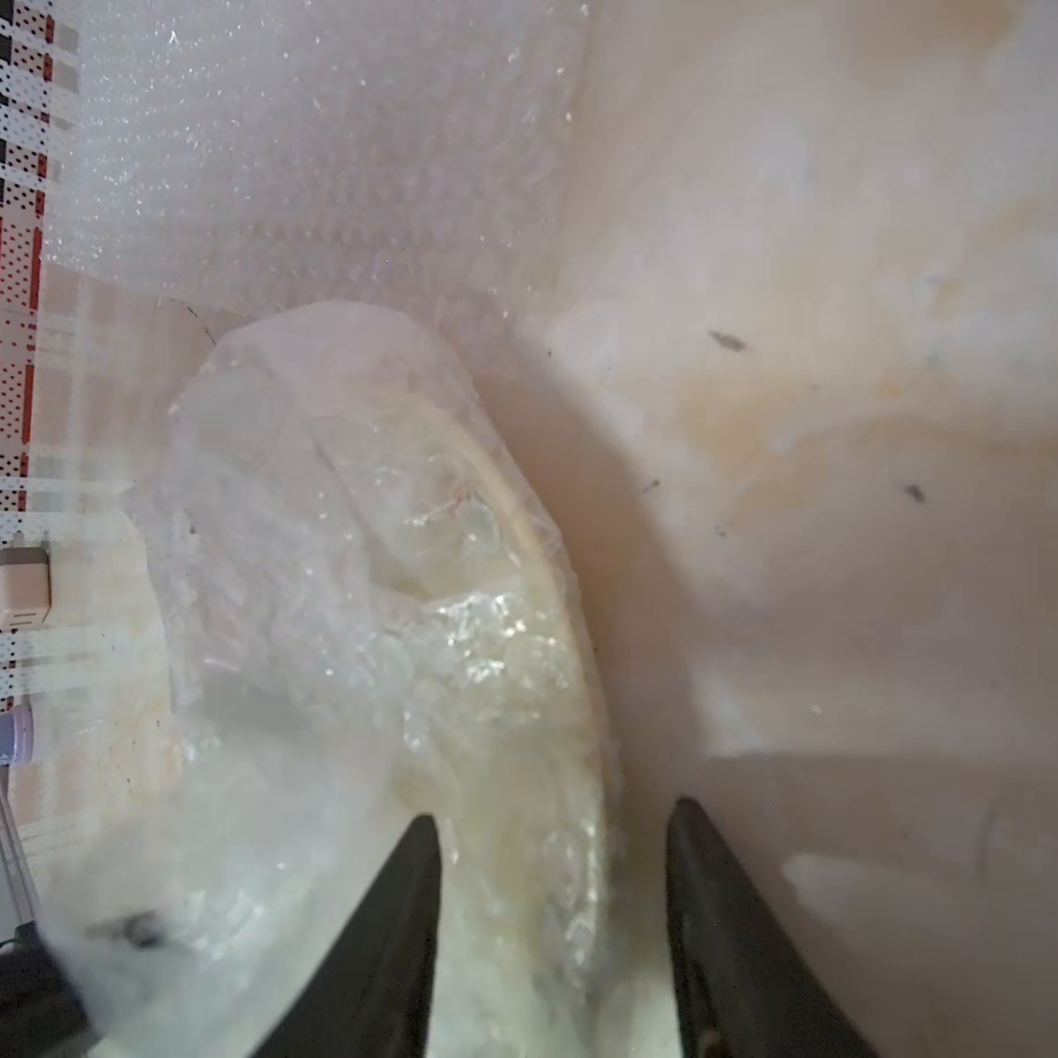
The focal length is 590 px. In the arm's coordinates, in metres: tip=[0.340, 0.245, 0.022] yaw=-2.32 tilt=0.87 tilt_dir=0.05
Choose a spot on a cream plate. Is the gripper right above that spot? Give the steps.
Cream plate: pixel (516, 641)
Where the gripper would land: (583, 837)
Gap right in the image ≈ -0.010 m
Gap up in the image ≈ 0.032 m
Image right, in the arm's axes = (cos(yaw), sin(yaw)) = (cos(-2.32), sin(-2.32)) = (-0.681, -0.732)
Image up, in the arm's axes = (-sin(yaw), cos(yaw)) = (0.732, -0.681)
Move = gap right * image right + gap up * image up = -0.010 * (-0.681, -0.732) + 0.032 * (0.732, -0.681) = (0.030, -0.014) m
New position = tip + move = (0.340, 0.245) + (0.030, -0.014) = (0.370, 0.231) m
Distance to move = sqrt(0.030^2 + (-0.014)^2) = 0.033 m
Lined up (within 0.02 m)? 0.033 >= 0.02, so no
